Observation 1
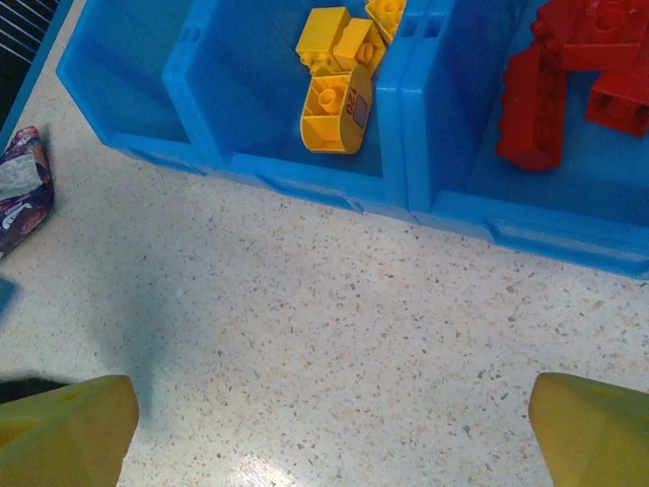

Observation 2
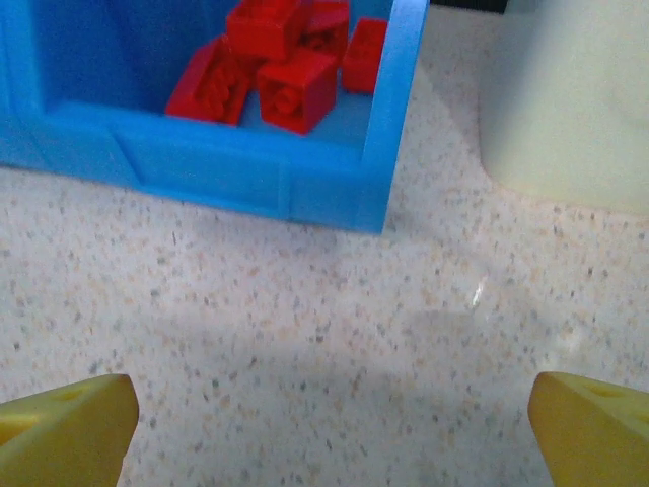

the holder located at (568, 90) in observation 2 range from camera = 16.5 centimeters
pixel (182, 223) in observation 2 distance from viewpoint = 19.7 centimeters
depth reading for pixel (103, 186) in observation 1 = 44.6 centimeters
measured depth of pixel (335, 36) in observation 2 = 26.5 centimeters
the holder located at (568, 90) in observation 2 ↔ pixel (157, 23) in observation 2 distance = 20.6 centimeters
